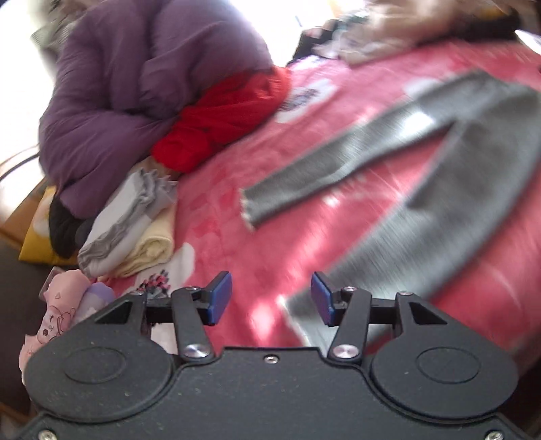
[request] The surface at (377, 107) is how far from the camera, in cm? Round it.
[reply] 38 centimeters
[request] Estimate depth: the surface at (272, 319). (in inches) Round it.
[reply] 9 inches
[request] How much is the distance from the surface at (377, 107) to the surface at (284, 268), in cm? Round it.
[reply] 32 centimeters
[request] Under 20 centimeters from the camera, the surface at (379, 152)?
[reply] No
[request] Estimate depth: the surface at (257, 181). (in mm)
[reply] 391 millimeters
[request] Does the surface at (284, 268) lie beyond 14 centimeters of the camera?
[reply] Yes
